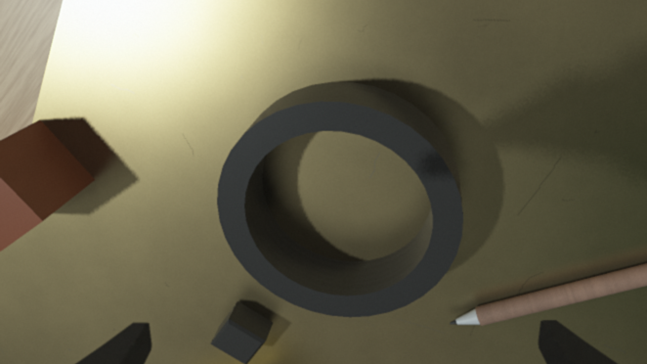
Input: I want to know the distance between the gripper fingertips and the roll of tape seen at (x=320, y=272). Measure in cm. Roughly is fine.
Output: 11
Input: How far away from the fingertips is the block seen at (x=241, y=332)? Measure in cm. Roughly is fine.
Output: 14
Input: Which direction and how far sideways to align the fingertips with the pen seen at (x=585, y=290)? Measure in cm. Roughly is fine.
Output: 10 to the right
